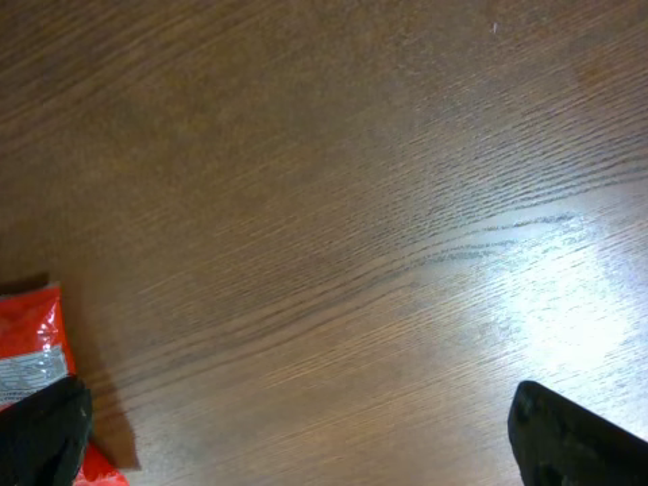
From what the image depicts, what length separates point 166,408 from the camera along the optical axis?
0.285 m

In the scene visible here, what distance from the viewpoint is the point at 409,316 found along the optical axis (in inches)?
10.77

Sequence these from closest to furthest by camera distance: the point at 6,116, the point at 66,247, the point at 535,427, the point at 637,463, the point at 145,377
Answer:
the point at 637,463 → the point at 535,427 → the point at 6,116 → the point at 66,247 → the point at 145,377

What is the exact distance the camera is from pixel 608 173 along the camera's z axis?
25.1 centimetres

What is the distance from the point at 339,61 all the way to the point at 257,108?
0.155 feet

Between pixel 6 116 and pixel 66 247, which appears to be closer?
pixel 6 116

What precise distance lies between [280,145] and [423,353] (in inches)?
6.26

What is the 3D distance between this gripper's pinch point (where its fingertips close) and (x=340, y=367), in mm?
195

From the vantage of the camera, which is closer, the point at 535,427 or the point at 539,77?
the point at 535,427

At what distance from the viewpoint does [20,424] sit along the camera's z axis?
0.228 ft

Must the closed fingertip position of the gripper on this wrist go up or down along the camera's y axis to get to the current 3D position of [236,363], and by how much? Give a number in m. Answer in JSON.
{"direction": "down", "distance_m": 0.042}

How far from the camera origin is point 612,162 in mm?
249

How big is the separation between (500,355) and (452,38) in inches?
7.66

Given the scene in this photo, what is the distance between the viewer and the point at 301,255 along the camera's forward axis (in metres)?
0.253

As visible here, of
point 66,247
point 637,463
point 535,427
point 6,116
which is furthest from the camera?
point 66,247

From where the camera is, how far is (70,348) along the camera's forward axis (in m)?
0.263

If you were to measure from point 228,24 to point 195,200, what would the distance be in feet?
0.296

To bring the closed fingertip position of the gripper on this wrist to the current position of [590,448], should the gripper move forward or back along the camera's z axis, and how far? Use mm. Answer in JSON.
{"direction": "back", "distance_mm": 23}

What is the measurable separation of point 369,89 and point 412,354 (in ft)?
0.539

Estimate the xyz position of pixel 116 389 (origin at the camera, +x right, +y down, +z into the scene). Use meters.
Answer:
(-0.135, 0.095, 0.277)

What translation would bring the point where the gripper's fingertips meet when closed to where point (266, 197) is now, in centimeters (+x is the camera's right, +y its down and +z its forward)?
(-2.6, -5.9, 14.5)

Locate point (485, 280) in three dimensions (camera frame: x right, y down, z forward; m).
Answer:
(0.096, 0.022, 0.269)

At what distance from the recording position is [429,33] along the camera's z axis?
217 millimetres

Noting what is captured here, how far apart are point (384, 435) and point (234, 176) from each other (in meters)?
0.206

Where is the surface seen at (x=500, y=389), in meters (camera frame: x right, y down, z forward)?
(0.118, 0.098, 0.300)

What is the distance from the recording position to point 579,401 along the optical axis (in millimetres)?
309

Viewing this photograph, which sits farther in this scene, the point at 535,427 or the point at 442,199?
the point at 442,199
